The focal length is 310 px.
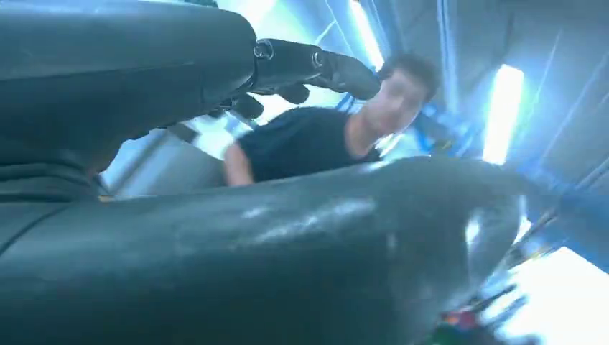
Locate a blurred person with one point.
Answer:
(315,141)

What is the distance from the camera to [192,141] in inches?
37.59
